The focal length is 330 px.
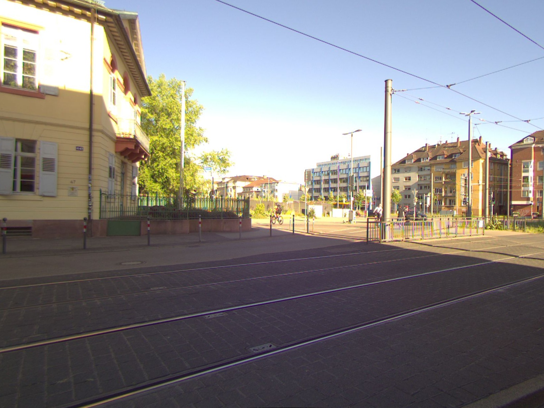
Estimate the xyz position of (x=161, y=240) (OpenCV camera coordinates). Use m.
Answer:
(-4.15, 1.34, 12.86)

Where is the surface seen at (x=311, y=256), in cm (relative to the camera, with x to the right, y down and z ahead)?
(107, 138, 902)

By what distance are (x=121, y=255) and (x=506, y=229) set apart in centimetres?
2127

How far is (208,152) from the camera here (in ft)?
197

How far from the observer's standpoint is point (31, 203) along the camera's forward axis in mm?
13276

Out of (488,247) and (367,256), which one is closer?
(367,256)

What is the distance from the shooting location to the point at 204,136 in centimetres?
6254

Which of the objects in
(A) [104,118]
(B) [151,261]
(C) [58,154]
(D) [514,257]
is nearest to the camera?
(B) [151,261]

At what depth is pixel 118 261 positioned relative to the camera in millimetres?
8595

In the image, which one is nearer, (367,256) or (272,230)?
(367,256)

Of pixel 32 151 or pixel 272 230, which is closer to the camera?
pixel 32 151

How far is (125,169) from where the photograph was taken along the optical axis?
1978 cm

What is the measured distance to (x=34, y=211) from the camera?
13.3 metres

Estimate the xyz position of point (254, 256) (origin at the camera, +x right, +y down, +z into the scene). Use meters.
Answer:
(-0.47, 1.34, 8.89)

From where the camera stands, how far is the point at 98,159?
14468 mm

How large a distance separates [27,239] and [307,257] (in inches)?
404

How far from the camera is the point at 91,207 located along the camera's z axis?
14.3 m

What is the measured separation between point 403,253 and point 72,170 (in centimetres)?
1288

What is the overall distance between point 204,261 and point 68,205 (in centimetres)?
878

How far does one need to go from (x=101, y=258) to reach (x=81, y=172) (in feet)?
21.1

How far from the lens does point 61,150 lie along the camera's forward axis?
45.0 feet

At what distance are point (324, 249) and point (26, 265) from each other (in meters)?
7.58

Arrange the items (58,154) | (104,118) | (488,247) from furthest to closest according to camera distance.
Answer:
1. (104,118)
2. (58,154)
3. (488,247)
